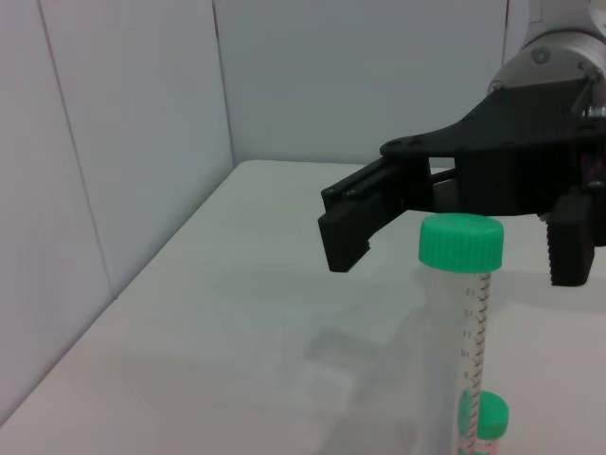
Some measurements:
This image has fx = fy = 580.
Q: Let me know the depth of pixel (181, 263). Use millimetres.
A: roughly 625 millimetres
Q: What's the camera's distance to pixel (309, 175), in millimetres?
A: roughly 830 millimetres
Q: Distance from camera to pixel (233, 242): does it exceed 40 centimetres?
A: yes
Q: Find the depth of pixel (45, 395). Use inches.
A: roughly 18.0 inches
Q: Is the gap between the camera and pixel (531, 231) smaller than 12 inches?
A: no
